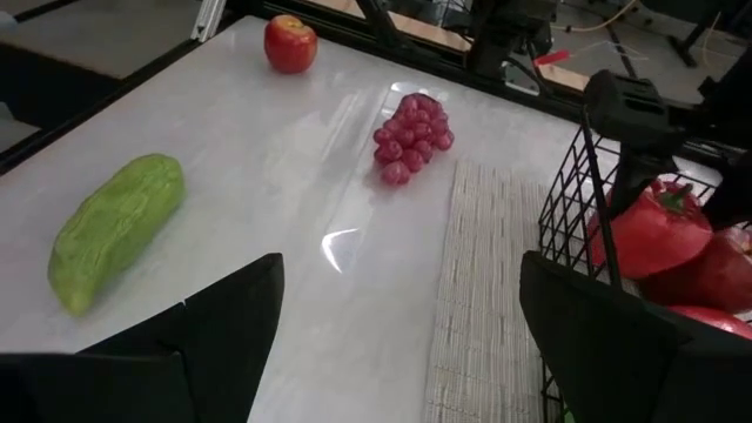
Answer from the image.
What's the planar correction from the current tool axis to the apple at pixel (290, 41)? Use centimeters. left 10.8 centimeters, then up 8.6 centimeters
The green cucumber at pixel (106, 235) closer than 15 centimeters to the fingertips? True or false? false
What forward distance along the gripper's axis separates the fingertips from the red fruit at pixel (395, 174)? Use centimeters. ~25.8 centimeters
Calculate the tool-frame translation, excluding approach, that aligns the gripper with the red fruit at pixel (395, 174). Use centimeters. right 0.9 centimeters, then down 3.9 centimeters
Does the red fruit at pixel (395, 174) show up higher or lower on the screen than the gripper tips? higher
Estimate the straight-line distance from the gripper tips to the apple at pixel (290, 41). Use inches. ~16.1 inches
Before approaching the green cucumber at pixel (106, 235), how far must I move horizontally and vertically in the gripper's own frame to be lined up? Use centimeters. left 18.2 centimeters, then down 4.3 centimeters
